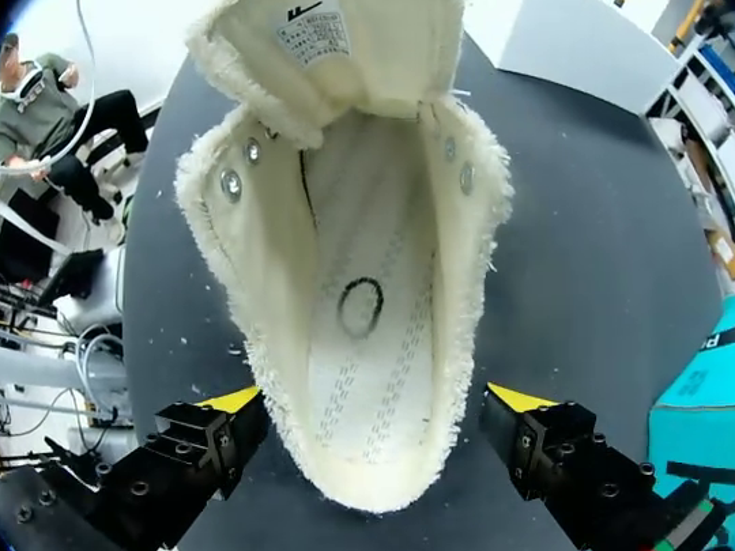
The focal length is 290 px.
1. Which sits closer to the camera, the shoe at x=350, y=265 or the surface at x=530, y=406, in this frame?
I'd say the surface at x=530, y=406.
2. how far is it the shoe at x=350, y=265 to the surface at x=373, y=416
I'd say 78 millimetres.
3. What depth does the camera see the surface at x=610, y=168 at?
197 millimetres or so.
